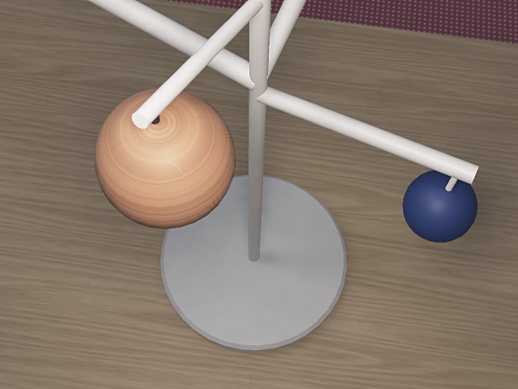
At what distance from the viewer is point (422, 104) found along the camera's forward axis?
69.9 centimetres

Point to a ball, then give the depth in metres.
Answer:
(439, 207), 0.379 metres

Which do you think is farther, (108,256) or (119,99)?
(119,99)

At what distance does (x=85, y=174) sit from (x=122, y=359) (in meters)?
0.173

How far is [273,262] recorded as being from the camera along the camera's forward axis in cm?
61.2

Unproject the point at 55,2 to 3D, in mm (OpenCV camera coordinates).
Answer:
(-208, -196, 745)

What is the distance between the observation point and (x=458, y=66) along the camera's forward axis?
71.8 cm

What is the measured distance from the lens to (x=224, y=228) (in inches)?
24.58

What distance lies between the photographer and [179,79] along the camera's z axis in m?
0.272

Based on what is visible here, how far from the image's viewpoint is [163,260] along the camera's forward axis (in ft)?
2.005

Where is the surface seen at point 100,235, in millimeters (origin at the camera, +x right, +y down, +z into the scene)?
(-138, 36, 635)

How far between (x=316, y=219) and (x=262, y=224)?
0.046 m

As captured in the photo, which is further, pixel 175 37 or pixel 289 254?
pixel 289 254

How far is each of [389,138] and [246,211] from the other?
279 mm

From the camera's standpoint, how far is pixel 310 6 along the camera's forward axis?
71.26 inches

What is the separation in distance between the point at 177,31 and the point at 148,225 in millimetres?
131

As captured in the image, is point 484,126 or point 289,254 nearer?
point 289,254

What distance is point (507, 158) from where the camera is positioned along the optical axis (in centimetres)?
67.4
